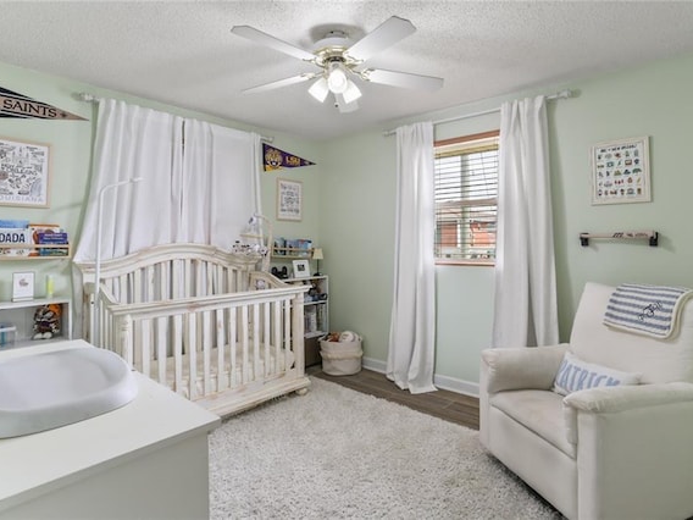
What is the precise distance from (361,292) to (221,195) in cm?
156

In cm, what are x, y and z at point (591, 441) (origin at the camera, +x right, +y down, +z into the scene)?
(91, 68, 142)

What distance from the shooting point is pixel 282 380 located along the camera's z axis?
2.96 metres

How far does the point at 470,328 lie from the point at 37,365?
270 centimetres

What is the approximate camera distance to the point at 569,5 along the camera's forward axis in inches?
68.8

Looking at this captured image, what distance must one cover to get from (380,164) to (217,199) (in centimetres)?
148

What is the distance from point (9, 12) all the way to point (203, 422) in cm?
222

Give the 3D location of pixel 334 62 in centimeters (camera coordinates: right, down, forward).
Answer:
(-6, -102, 203)

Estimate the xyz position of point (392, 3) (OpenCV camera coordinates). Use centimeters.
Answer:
(21, -116, 176)

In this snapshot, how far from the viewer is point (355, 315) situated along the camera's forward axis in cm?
390

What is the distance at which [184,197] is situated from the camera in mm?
3124

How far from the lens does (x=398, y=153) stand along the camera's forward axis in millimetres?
3400

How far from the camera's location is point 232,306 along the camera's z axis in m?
2.66

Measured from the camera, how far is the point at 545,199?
2.60m

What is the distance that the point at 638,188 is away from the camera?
91.2 inches

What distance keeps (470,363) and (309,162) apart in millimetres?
2510

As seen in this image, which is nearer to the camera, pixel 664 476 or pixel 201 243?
pixel 664 476

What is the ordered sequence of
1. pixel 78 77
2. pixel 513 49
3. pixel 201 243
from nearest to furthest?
pixel 513 49 → pixel 78 77 → pixel 201 243

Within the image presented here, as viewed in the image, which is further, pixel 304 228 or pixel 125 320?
pixel 304 228

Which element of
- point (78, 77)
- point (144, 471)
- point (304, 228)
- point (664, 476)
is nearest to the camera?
point (144, 471)

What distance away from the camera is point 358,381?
11.2ft

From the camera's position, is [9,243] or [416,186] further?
[416,186]

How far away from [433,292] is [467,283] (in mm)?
287
